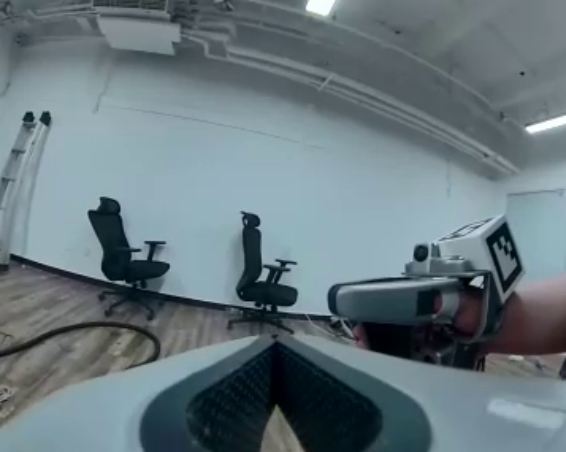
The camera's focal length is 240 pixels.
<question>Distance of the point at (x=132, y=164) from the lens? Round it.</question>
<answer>Approx. 2.4 meters</answer>
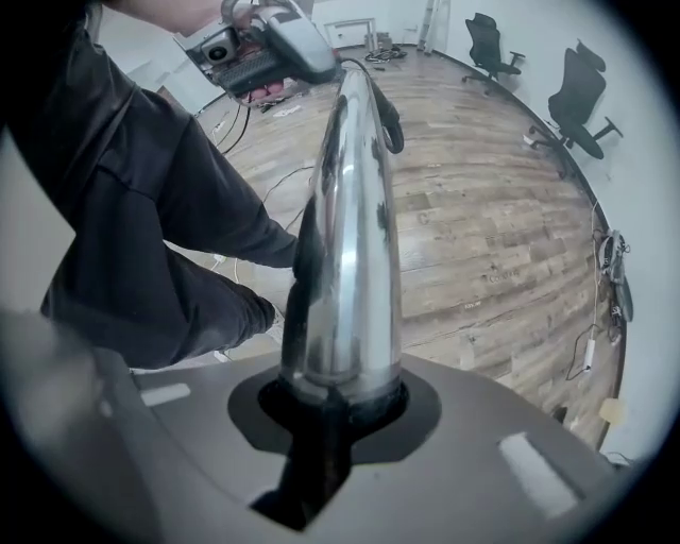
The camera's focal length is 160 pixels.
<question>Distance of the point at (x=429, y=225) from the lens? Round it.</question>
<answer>Approx. 0.7 meters</answer>
